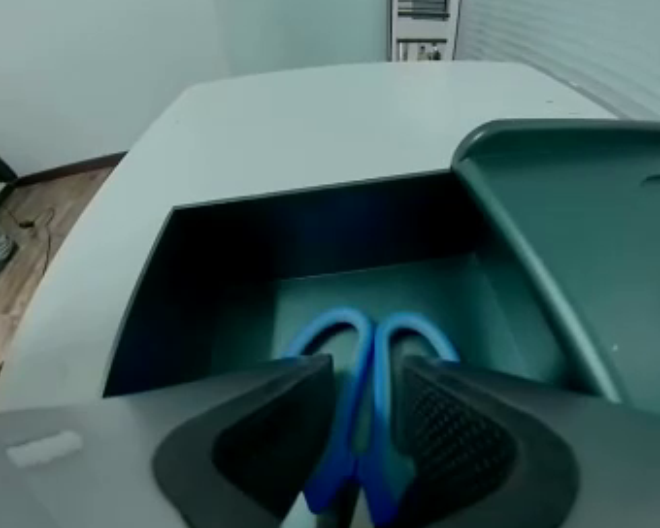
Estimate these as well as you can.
Distance from the surface at (193, 169) to the surface at (327, 264) in cm? 17.5 cm
Distance from the surface at (561, 154) to the surface at (218, 86) in cm? 48.3 cm
Distance from the surface at (631, 206) to the surface at (129, 84) in cm? 219.0 cm
What's the camera depth reading for the surface at (129, 84) in cm? 143.3 cm
What's the depth of the surface at (218, 86) in this frame in cm? 40.8 cm
